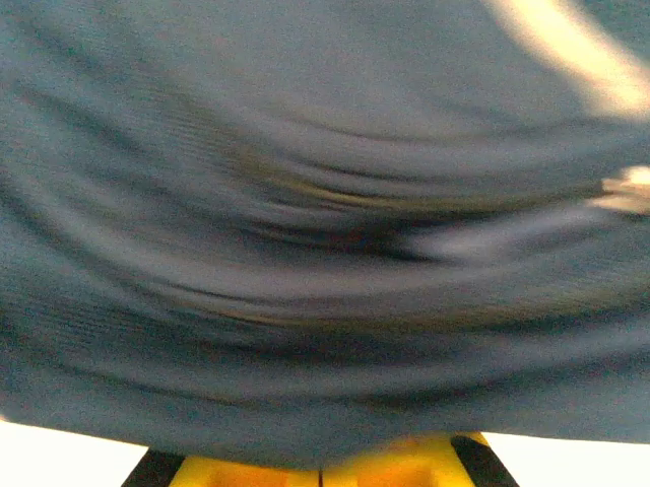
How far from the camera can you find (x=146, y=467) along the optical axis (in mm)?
55

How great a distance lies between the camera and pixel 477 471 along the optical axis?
0.186ft
